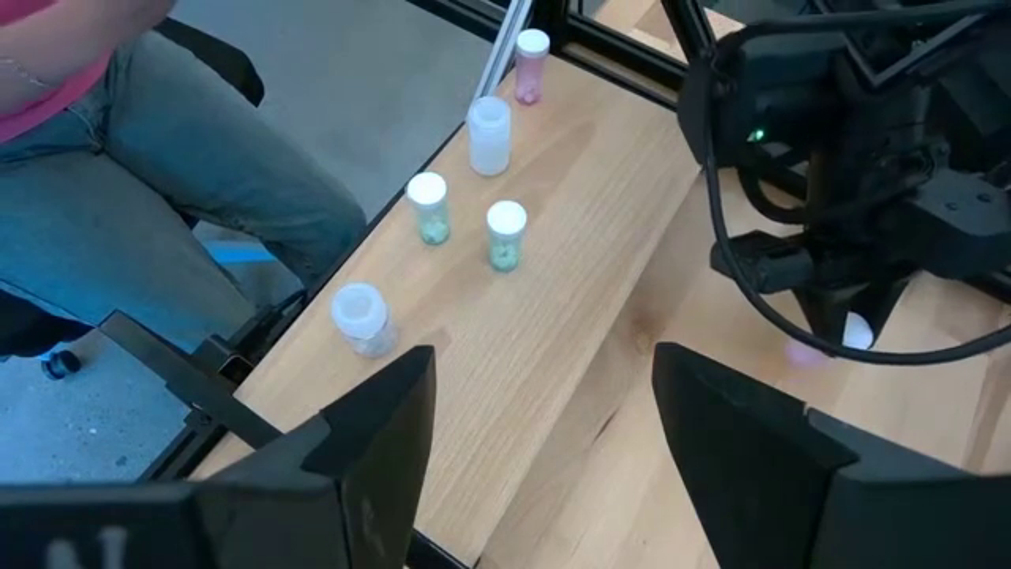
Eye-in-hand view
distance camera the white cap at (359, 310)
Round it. Approximately 0.31 metres.
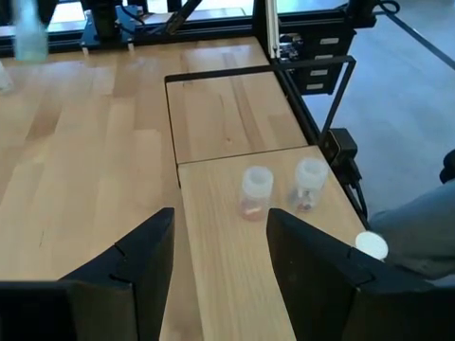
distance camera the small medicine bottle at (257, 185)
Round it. Approximately 0.32 metres.
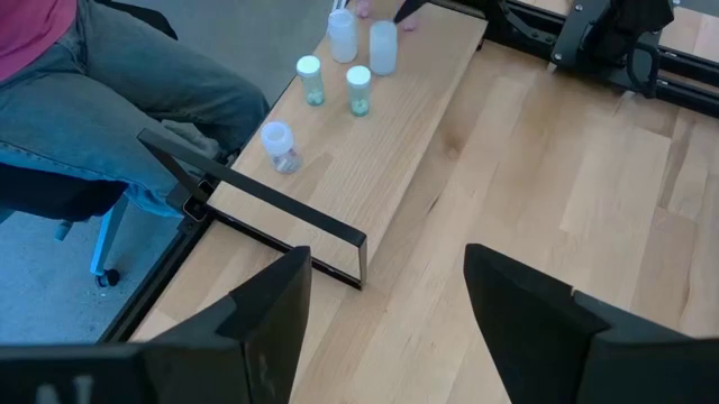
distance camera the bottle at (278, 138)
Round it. Approximately 0.37 metres.
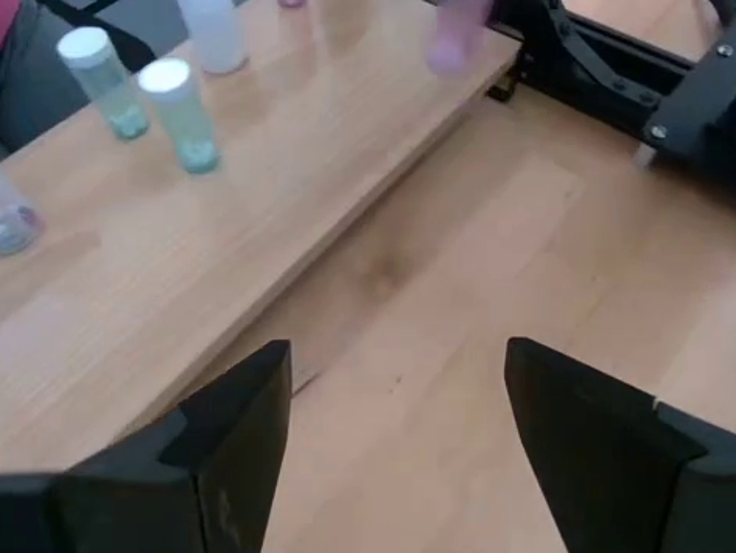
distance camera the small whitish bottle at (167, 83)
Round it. Approximately 0.25 metres.
